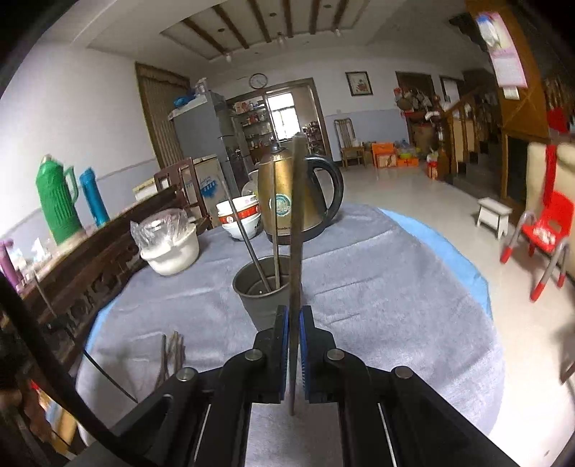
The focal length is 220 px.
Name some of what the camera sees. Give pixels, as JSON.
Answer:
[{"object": "grey metal cup", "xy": [260, 289]}]

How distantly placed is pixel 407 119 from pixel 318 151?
2.19m

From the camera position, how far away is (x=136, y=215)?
663 mm

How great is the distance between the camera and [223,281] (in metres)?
0.46

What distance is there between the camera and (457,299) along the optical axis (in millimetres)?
242

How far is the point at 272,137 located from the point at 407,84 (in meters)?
3.32

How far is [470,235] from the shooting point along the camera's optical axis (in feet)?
4.31

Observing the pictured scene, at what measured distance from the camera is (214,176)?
2.27m

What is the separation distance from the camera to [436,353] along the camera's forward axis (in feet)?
0.66

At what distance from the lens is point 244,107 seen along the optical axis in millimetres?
3826

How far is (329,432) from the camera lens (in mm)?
165

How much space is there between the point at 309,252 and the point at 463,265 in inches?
12.40

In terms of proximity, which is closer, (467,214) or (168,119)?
(467,214)

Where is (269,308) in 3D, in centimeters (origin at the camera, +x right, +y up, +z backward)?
(-2.3, -6.1, -23.9)

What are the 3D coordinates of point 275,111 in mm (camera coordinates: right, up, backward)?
(-320, 3028, -3995)

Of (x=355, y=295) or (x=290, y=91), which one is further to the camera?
(x=290, y=91)

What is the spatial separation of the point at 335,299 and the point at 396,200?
7.379 feet

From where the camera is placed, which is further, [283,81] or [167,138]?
[283,81]
